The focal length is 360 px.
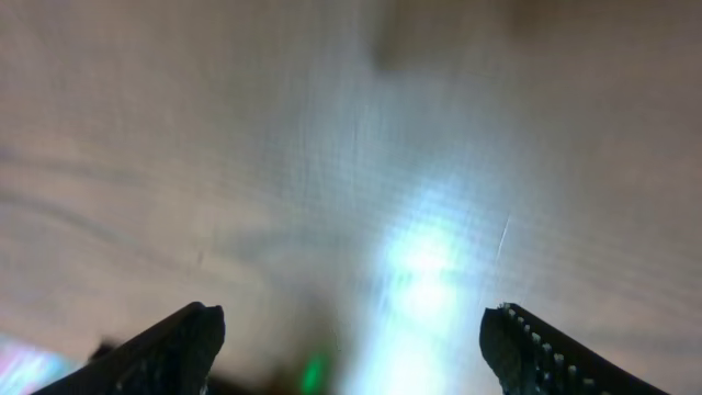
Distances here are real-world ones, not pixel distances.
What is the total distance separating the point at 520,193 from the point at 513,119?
39 mm

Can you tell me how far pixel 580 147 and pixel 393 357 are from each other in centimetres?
18.5

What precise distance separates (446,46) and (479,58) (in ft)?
0.050

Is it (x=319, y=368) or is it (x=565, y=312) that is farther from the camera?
(x=319, y=368)

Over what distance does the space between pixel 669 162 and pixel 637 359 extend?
126 millimetres

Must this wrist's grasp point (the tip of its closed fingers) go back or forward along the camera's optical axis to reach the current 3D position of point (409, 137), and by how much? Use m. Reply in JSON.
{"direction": "forward", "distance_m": 0.085}

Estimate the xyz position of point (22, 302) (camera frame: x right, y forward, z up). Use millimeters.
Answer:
(-328, 349, -103)

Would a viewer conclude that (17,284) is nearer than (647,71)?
No

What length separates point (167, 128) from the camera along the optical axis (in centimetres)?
21.2

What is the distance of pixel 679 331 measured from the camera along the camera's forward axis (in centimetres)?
19.4

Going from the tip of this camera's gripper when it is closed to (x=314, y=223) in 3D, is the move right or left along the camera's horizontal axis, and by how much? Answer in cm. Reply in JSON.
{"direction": "left", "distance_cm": 2.3}

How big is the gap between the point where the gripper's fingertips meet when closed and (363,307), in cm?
15.3

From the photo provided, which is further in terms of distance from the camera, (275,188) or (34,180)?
(34,180)

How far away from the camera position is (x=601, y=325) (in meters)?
0.204

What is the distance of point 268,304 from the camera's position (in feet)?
0.865

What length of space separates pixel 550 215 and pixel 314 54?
0.470 feet

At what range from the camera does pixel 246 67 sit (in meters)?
0.183

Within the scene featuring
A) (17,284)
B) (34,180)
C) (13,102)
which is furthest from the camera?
(17,284)

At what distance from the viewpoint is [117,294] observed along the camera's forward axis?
0.999ft

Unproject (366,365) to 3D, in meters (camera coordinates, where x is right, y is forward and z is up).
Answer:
(0.010, 0.270, -0.128)

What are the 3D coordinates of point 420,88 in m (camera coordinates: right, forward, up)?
(0.031, 0.167, 0.051)

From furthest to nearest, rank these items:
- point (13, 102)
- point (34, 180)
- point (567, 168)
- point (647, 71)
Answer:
point (34, 180) → point (13, 102) → point (567, 168) → point (647, 71)

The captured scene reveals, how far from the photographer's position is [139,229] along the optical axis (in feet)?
0.852

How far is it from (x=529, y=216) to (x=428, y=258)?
6.0 cm

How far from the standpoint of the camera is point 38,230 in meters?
0.289

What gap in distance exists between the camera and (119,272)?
0.951 feet

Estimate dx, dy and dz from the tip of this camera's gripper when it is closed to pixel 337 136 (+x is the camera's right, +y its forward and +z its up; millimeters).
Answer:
(-8, 93, 66)
